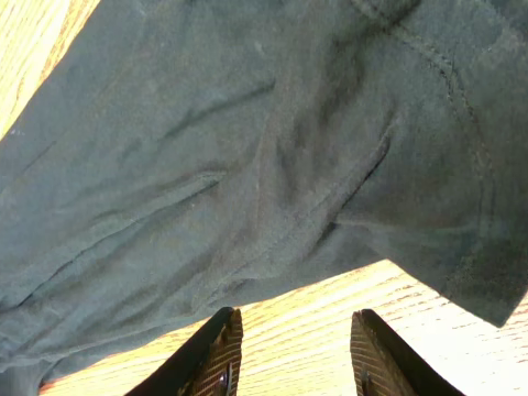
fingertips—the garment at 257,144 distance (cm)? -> about 9.2 centimeters
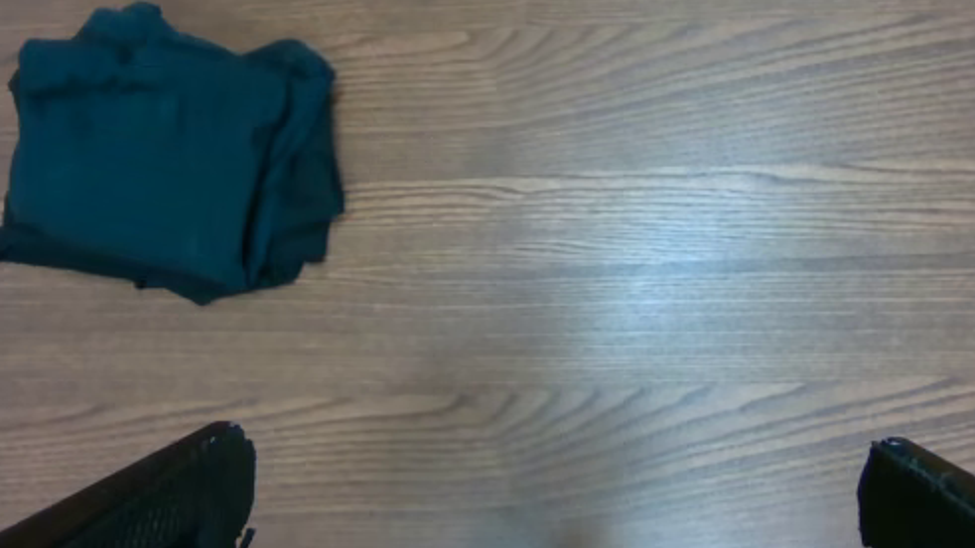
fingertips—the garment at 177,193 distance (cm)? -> about 41.8 centimeters
